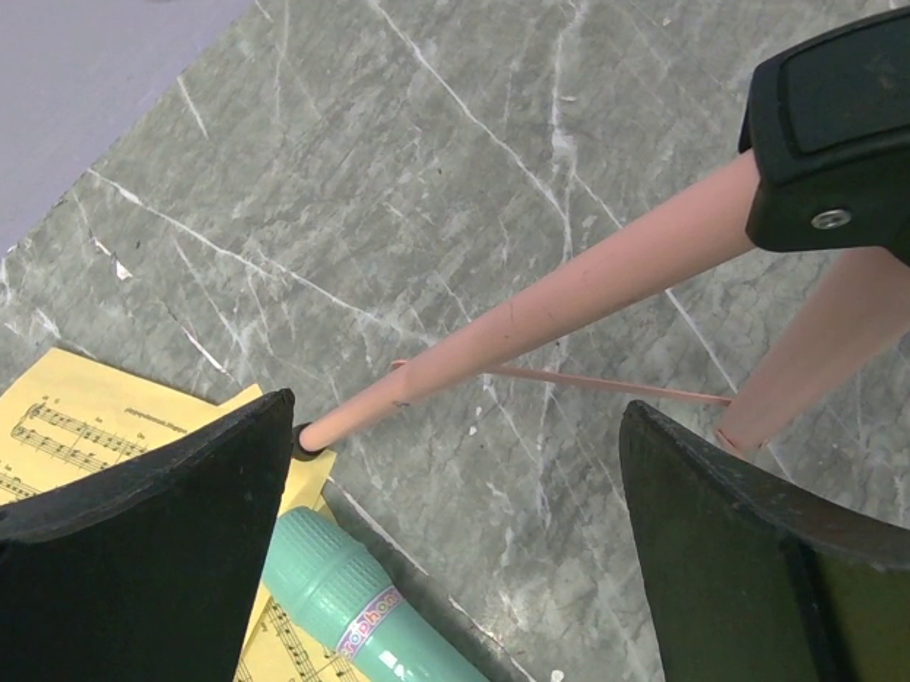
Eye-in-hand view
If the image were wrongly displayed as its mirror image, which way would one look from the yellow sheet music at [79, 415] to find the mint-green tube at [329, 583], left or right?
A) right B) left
B
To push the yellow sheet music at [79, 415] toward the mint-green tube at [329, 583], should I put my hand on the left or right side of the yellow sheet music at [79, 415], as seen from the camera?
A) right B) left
B
